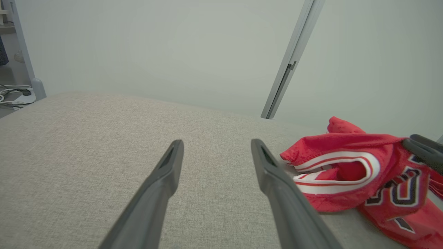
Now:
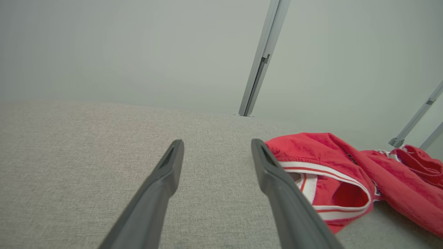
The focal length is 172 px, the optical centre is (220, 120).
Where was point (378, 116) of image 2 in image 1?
[406, 129]
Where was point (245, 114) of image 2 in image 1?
[267, 117]
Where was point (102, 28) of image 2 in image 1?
[144, 31]
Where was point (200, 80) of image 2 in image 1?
[227, 82]
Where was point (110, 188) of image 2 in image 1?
hidden
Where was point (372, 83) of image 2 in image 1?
[402, 95]
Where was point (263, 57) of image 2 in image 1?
[289, 64]
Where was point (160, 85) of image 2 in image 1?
[189, 85]
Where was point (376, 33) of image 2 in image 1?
[407, 44]
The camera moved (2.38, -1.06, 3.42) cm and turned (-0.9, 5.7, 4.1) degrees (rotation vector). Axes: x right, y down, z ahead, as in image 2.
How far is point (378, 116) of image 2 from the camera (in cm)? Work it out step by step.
Match in image 1: (406, 129)
Lens distortion: too large to triangulate
Depth by eye ~ 86.0 cm
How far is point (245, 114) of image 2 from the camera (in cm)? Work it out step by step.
Match in image 1: (267, 117)
Lens distortion: small
With the camera's turn undone = (267, 117) rotated by (0.9, -5.7, -4.1) degrees = (249, 112)
Parallax in x = 249 - 245 = 4 px, too small to triangulate
Depth by eye ~ 75.9 cm
